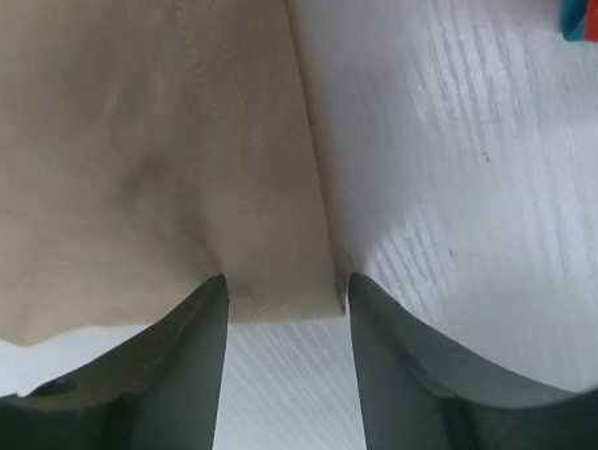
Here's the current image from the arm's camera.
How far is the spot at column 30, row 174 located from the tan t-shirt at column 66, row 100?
2.5 centimetres
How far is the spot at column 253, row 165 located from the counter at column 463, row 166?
5.4 centimetres
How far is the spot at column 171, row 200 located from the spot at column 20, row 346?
8.5 centimetres
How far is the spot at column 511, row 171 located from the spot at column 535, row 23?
3.6 centimetres
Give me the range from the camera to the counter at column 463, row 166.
13.1 centimetres
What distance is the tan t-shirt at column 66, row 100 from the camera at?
12.4 centimetres
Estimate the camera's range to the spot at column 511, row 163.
13.0 centimetres
